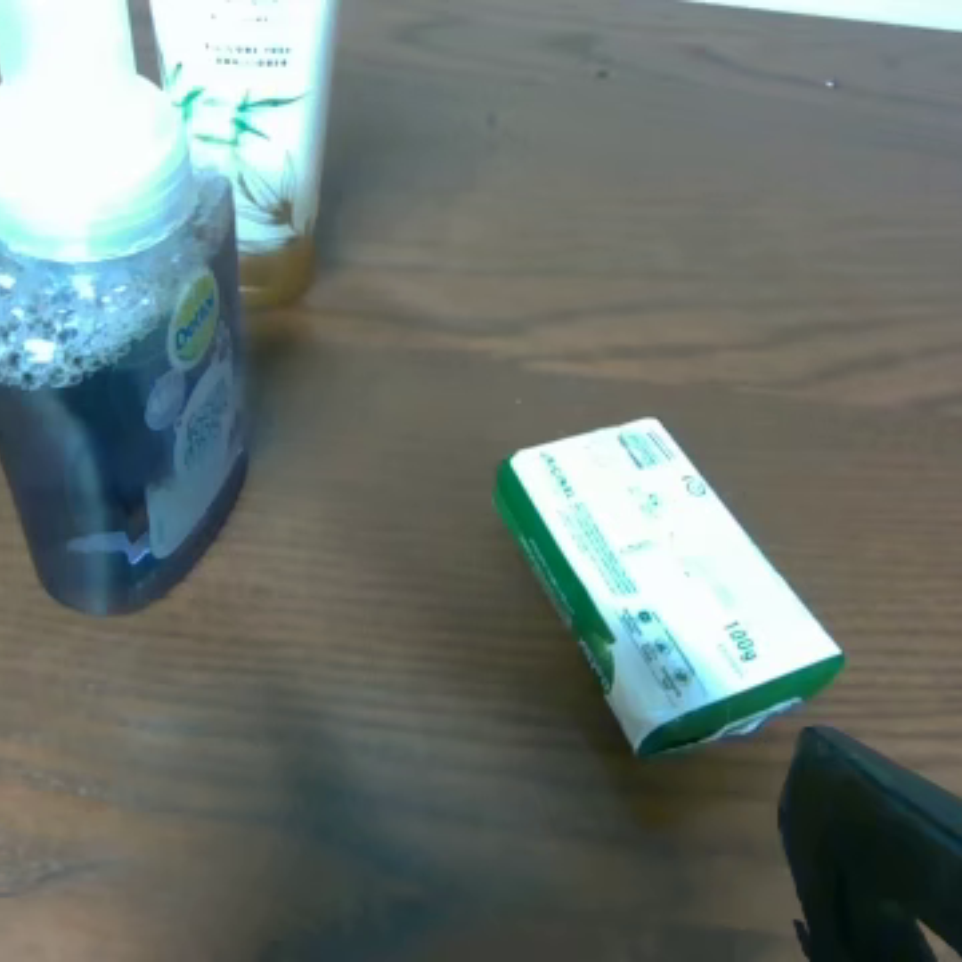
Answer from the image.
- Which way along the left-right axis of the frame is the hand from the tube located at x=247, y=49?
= right
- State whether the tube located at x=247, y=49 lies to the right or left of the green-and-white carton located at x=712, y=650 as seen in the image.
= left
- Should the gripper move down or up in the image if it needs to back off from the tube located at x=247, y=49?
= down
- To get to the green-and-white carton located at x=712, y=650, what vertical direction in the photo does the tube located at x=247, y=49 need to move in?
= down
